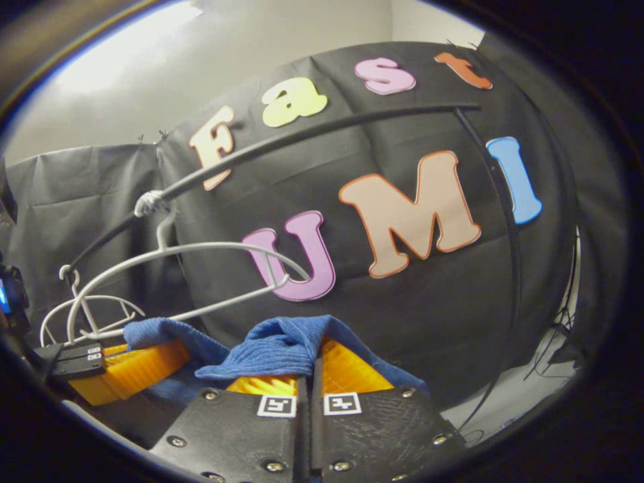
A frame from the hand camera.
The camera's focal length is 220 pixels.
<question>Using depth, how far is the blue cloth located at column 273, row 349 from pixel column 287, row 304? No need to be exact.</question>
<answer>Straight line: 60 cm.</answer>
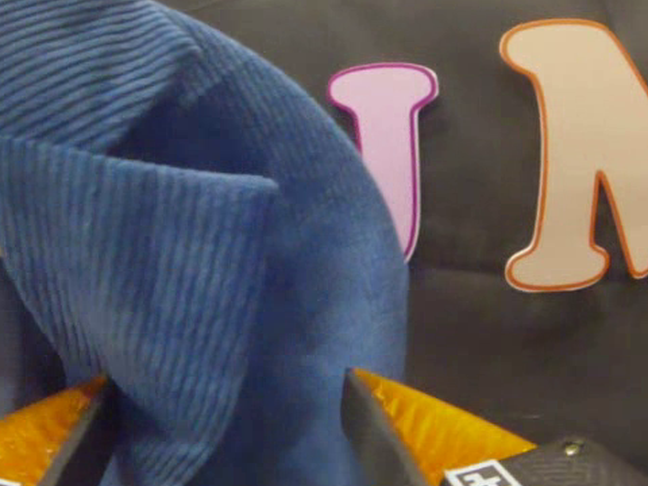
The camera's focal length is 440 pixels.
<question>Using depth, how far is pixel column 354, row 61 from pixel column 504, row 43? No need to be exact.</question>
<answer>Straight line: 17 cm.</answer>
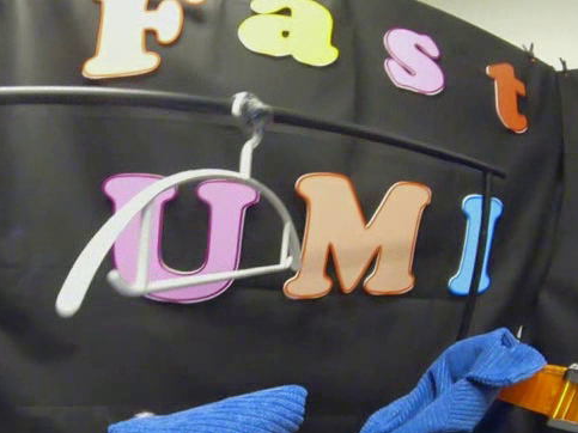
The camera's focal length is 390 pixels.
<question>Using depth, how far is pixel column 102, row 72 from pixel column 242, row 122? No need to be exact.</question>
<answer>Straight line: 53 cm.</answer>
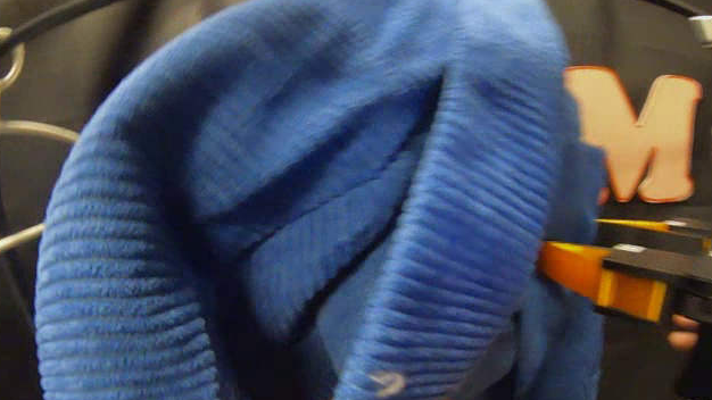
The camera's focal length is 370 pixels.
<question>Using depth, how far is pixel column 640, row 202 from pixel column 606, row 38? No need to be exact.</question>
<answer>Straight line: 36 cm.</answer>
